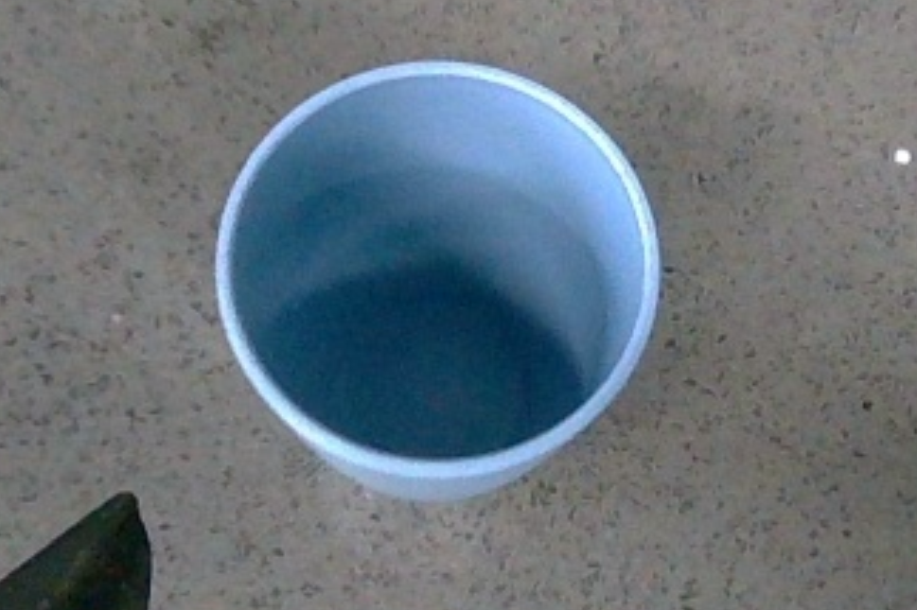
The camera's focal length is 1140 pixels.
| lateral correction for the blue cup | left |
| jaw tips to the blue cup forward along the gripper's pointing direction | 168 mm |
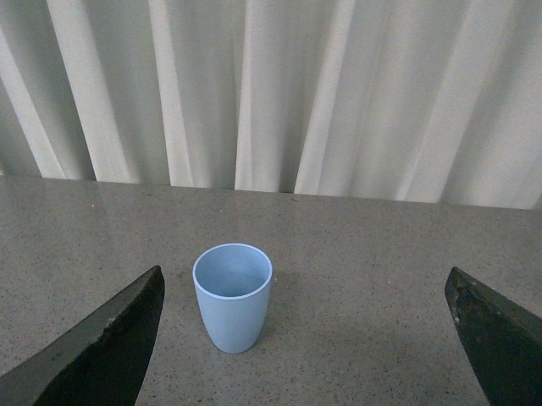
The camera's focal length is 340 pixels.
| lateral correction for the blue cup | left |
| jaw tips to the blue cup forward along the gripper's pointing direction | 219 mm |
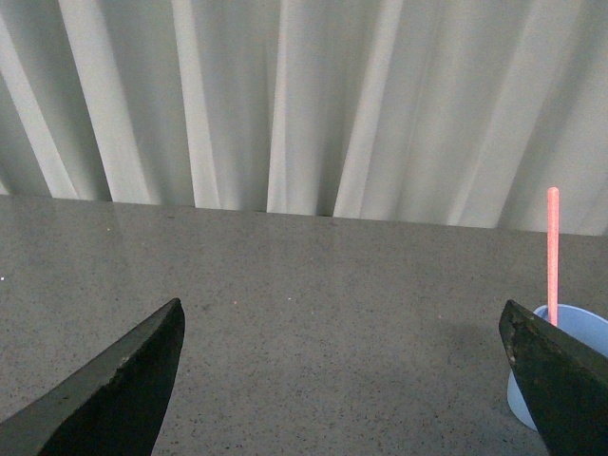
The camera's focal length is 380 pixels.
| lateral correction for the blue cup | right |
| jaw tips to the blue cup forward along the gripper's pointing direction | 174 mm |
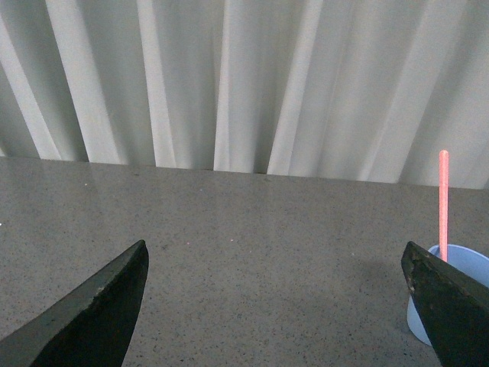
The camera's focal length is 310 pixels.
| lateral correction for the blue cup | right |
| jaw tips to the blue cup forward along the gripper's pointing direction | 176 mm |
